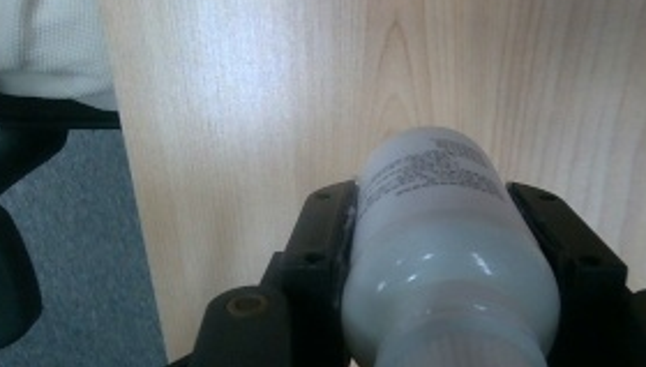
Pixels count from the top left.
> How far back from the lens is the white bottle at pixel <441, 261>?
About 6.8 cm from the camera.
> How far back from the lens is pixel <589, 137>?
About 21.5 cm from the camera.
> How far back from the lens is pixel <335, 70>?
About 22.1 cm from the camera.
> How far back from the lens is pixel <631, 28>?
About 19.8 cm from the camera.
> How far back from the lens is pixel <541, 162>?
About 22.2 cm from the camera.
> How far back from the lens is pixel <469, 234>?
About 6.9 cm from the camera.
